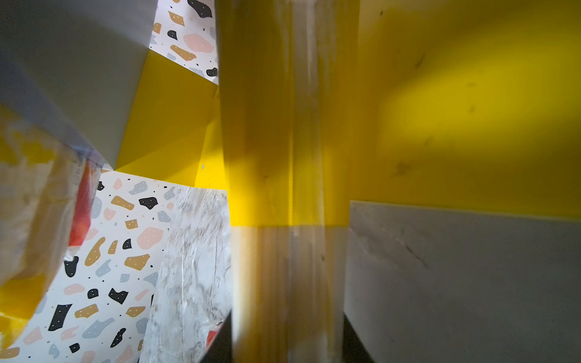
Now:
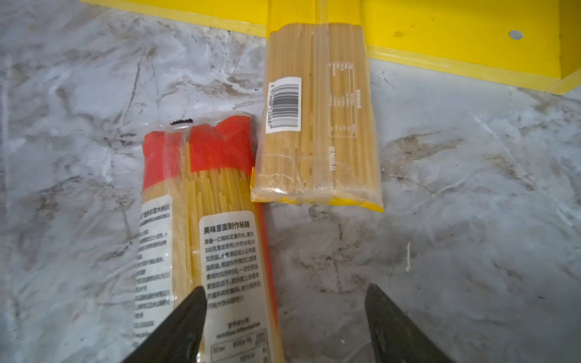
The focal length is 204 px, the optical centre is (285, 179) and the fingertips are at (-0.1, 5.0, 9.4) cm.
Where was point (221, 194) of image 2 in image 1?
out of view
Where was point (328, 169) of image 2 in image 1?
out of view
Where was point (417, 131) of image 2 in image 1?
out of view
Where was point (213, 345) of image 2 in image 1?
out of view
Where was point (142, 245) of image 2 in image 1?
out of view
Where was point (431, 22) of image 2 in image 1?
[469, 115]
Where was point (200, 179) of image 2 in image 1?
out of view
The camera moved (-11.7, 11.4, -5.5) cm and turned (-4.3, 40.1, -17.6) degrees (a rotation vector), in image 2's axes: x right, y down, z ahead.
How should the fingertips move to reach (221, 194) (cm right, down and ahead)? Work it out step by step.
Match in image 1: out of view, so can't triangulate
Estimated depth ~ 13.0 cm
Right of the camera = (x - centre x) * depth / focal length = (221 - 285) * 13.0 / 204 = -4.1 cm
Down from the camera = (y - centre y) * depth / focal length = (194 - 179) * 13.0 / 204 = 1.0 cm
Offset = (right, down, depth) - fingertips = (-4.1, 1.0, 13.0) - (-0.1, 5.0, 9.4) = (-4.0, -4.0, 3.6) cm
Between the fingers? no
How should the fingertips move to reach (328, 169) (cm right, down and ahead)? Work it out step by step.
Match in image 1: out of view, so can't triangulate
Estimated depth ~ 12.8 cm
Right of the camera = (x - centre x) * depth / focal length = (328 - 285) * 12.8 / 204 = 2.7 cm
Down from the camera = (y - centre y) * depth / focal length = (169 - 179) * 12.8 / 204 = -0.6 cm
Offset = (right, down, depth) - fingertips = (2.7, -0.6, 12.8) - (-0.1, 5.0, 9.4) = (2.8, -5.6, 3.4) cm
Between the fingers? no
